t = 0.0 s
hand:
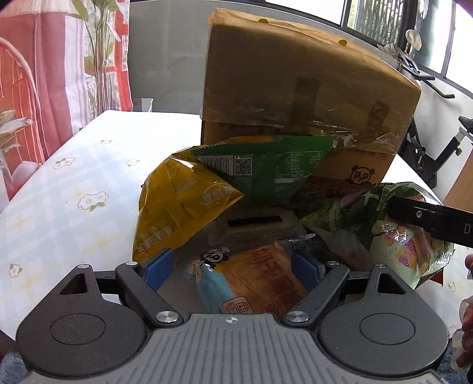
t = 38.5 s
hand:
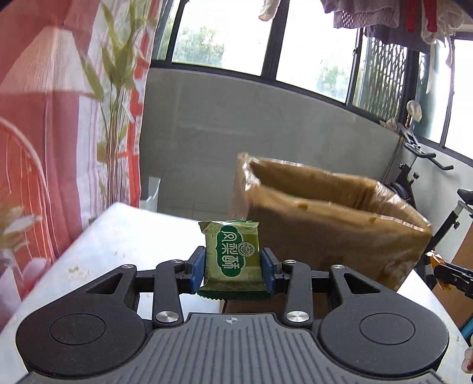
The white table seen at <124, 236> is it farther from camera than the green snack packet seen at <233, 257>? Yep.
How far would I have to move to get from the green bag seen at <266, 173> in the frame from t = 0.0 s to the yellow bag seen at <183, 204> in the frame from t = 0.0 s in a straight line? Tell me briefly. 0.081 m or so.
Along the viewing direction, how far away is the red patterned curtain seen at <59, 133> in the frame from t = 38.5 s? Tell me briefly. About 0.317 m from the camera.
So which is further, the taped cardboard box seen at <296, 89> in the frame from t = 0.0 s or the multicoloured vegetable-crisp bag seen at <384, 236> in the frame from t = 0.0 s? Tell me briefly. My answer is the taped cardboard box.
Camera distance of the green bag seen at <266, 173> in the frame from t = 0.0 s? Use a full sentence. The green bag seen at <266, 173> in the frame from t = 0.0 s sits about 0.203 m away.
